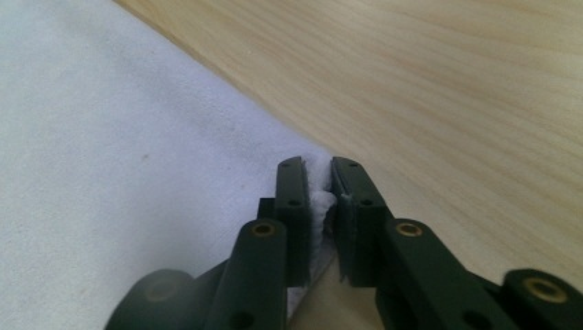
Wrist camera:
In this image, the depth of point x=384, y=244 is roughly 6.8 cm.
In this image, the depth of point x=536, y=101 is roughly 11.8 cm.
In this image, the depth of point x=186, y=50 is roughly 16.6 cm.
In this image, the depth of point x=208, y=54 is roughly 16.1 cm.
